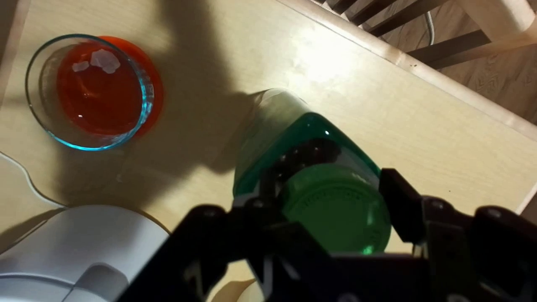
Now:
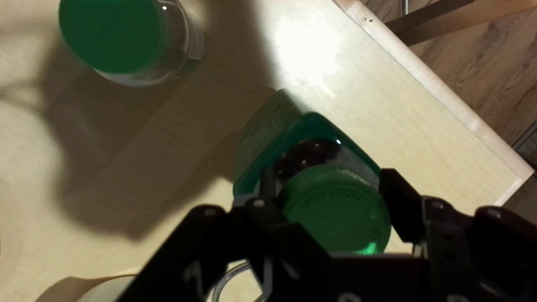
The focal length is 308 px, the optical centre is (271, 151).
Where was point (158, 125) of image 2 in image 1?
hidden
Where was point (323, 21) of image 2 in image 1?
[380, 74]
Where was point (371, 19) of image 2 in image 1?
[414, 65]
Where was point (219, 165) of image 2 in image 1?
hidden
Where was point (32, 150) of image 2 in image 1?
[199, 201]
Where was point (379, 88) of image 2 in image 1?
[429, 110]
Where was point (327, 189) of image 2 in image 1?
moved
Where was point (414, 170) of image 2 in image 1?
[468, 164]
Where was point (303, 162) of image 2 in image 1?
moved
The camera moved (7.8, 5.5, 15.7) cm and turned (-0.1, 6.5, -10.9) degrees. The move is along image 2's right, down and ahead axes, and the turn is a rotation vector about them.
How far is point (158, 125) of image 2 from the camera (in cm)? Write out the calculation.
In image 1: hidden, so can't triangulate
Depth ≈ 35.9 cm
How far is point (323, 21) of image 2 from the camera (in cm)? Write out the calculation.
In image 1: (380, 74)
Lens distortion: small
With the camera's turn undone = (380, 74) rotated by (0.1, -6.5, 10.9) degrees = (354, 94)
Parallax in y = 94 − 21 = 73 px
Pixels from centre = 94 − 151 = -57 px
Depth = (focal length × move down − pixels from centre × move ahead) / parallax = (308 × 5.5 − (-57) × 15.7) / 73 = (1694 − (-894.9)) / 73 = 2588.9 / 73 = 35.5 cm
